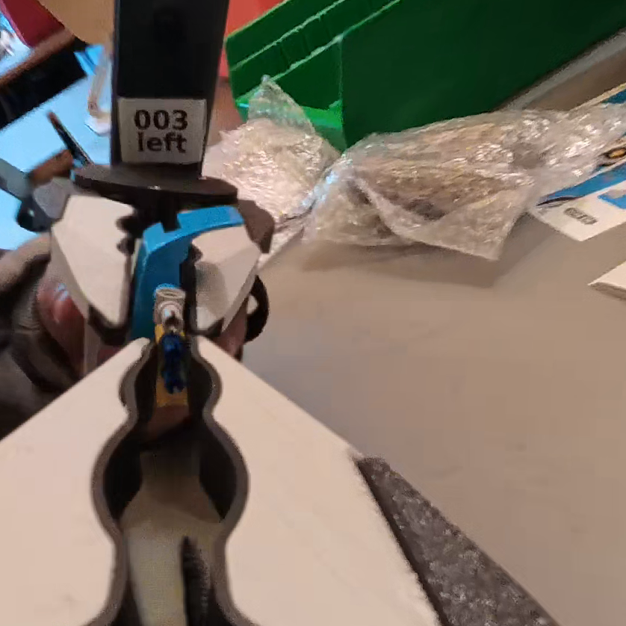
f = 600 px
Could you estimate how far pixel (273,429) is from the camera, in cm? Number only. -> 10
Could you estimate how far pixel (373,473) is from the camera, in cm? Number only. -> 9
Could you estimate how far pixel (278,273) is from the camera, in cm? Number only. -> 42
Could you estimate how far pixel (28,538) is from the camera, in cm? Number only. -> 7
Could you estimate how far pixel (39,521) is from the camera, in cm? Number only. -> 7
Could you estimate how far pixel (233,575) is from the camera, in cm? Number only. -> 7
